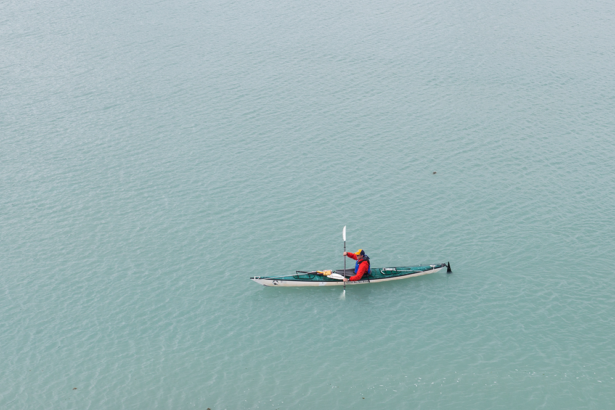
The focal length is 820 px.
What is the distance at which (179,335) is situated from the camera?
133ft

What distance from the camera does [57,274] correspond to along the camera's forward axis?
45.9m

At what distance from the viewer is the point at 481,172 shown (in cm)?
5434

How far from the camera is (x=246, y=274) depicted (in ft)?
148

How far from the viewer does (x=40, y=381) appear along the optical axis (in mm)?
37854

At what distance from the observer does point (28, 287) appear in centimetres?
4496

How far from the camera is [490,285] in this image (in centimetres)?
4311

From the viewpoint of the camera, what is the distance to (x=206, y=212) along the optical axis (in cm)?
5154

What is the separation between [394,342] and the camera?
39284mm
